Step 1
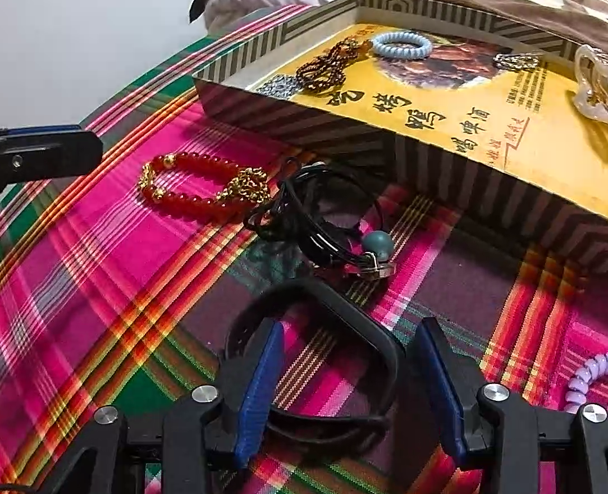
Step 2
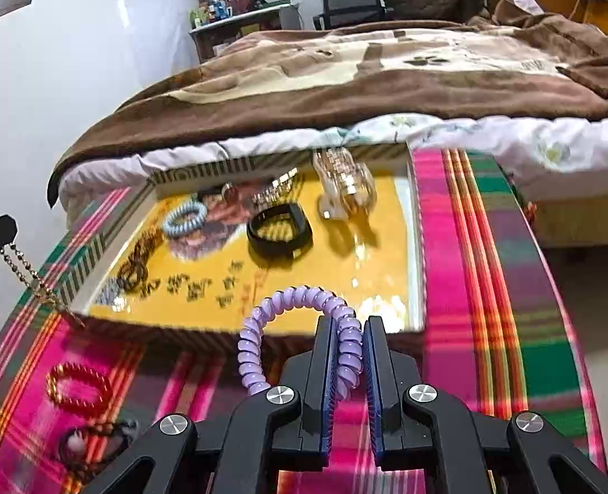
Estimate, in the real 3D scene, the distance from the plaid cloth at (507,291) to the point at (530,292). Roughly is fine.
About 2 cm

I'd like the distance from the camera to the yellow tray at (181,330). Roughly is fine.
About 22 cm

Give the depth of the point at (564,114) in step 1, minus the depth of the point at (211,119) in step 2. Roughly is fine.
-57 cm

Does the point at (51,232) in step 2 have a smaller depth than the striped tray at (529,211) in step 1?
Nope

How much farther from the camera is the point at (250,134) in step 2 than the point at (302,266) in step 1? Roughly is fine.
51 cm

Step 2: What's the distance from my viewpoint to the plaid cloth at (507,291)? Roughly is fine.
About 21 cm

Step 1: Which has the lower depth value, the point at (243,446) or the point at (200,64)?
The point at (243,446)

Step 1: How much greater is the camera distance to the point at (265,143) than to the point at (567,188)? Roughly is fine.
About 6 cm

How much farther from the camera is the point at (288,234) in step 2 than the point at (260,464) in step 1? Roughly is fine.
21 cm

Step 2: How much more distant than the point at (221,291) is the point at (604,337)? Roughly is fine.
About 30 cm

